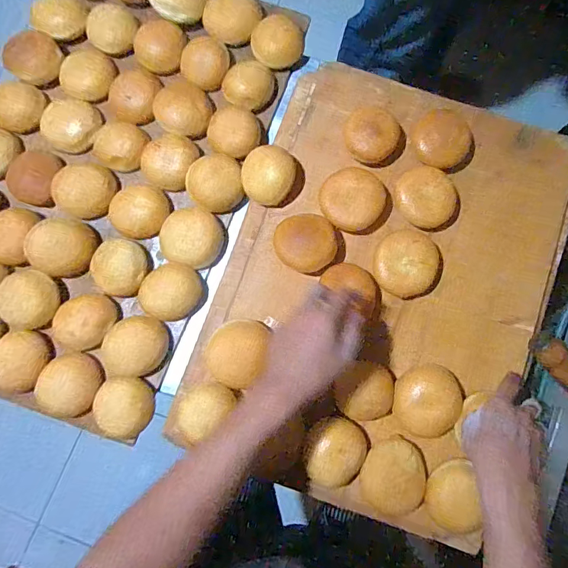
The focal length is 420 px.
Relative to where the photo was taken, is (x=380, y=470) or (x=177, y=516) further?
(x=380, y=470)

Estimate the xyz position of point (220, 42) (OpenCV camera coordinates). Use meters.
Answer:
(-0.099, -0.391, 0.662)

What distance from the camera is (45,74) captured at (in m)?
0.69

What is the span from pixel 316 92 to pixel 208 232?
0.28m

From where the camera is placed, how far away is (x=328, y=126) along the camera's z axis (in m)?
0.63

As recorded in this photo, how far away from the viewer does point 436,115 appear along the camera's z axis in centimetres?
57.9

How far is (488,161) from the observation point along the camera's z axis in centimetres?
61.2

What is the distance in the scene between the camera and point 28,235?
64.5cm

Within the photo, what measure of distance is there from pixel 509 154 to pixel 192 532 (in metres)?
0.64

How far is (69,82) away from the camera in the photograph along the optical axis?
0.70m

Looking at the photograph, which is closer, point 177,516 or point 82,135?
point 177,516

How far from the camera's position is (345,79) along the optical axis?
632 millimetres

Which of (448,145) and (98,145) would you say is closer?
(448,145)

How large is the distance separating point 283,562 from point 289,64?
67.1 centimetres

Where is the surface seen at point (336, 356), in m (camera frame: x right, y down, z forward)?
(0.060, 0.076, 0.456)

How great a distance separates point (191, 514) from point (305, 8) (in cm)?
186.0

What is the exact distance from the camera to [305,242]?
0.57m

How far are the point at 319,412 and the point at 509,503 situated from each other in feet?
0.78

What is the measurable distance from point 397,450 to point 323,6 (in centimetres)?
177.1

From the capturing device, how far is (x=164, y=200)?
2.209 ft

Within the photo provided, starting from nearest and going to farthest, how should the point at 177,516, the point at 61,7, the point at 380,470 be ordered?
the point at 177,516 < the point at 380,470 < the point at 61,7

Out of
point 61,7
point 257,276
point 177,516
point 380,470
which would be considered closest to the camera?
point 177,516

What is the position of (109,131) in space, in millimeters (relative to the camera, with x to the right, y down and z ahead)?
(-268, -243, 681)
